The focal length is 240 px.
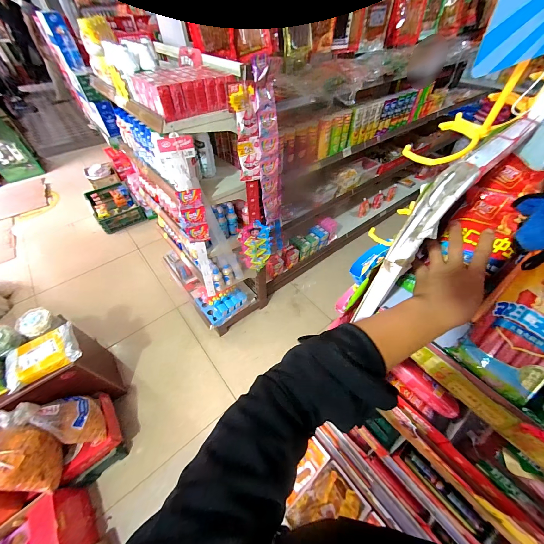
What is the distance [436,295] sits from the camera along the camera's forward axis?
306 millimetres

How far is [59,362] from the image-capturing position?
101.2 cm

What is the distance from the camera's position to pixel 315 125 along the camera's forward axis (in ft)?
3.949

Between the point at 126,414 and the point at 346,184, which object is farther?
the point at 346,184

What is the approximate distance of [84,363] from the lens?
1165 millimetres

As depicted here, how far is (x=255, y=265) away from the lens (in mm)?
1283

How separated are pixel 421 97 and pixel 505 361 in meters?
1.939

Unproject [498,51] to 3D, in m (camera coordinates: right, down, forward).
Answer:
(0.238, -0.232, 0.254)

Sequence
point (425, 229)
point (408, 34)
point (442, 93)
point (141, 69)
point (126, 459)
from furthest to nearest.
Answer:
point (442, 93)
point (408, 34)
point (126, 459)
point (141, 69)
point (425, 229)

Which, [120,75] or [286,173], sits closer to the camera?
[120,75]

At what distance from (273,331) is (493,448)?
1288 millimetres

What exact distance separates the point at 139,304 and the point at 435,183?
195.0 centimetres

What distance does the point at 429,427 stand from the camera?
1.405 ft

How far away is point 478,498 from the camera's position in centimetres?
38.6

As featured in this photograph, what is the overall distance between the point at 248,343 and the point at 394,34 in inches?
78.50

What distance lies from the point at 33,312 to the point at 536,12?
1.643 meters

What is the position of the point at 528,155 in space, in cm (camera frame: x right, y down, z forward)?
(37.6, -17.1, 35.2)

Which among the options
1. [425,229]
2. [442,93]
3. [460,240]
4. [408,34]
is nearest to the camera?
[425,229]

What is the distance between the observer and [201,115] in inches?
28.98

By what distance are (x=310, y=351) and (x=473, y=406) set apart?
0.732ft

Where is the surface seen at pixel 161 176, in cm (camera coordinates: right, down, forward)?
(-44.9, -38.9, 98.2)

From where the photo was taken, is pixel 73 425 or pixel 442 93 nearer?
pixel 73 425

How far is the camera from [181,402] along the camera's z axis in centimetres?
142.0
